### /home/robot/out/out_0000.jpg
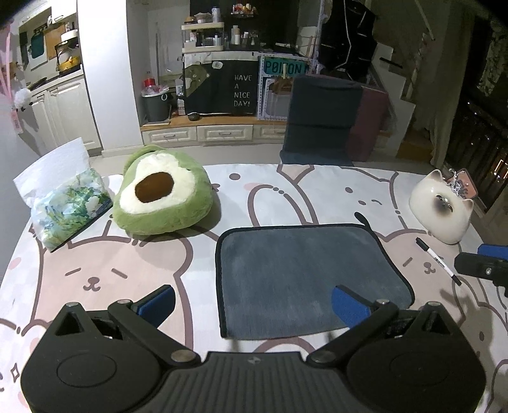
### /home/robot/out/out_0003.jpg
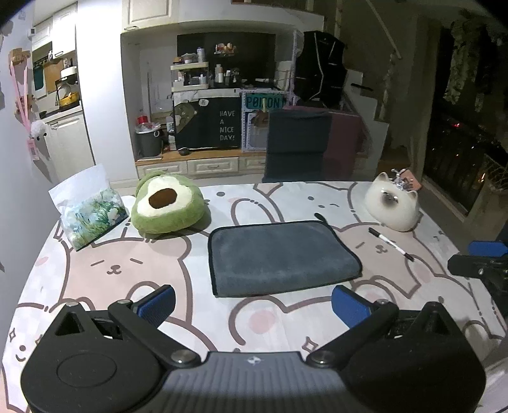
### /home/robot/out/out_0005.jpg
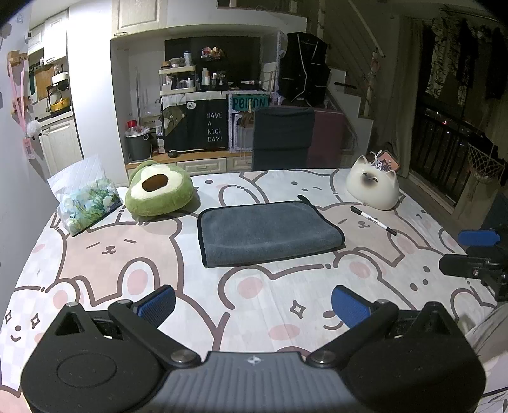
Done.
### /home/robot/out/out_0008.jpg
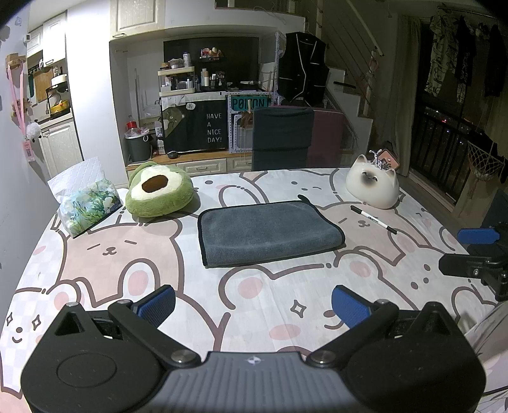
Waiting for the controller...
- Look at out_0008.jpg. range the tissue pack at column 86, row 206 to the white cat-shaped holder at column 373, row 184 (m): 0.795
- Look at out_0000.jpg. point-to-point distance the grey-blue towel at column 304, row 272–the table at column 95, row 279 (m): 0.345
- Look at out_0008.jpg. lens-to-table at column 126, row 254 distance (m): 0.467
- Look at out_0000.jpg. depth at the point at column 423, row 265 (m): 0.386
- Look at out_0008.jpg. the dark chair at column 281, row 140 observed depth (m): 1.344
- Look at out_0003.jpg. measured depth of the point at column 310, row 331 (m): 0.377
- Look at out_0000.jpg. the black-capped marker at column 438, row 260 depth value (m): 0.390
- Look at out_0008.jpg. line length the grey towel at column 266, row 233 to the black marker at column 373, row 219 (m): 0.310
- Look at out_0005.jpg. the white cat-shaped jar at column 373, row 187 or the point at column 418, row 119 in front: white cat-shaped jar at column 373, row 187
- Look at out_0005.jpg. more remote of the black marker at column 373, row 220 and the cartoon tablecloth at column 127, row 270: black marker
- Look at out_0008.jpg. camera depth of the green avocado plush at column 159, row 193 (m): 0.520
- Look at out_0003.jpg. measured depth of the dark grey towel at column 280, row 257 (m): 0.491
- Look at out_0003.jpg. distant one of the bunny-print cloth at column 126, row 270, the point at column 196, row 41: point at column 196, row 41
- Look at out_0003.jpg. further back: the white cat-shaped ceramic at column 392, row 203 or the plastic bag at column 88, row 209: white cat-shaped ceramic
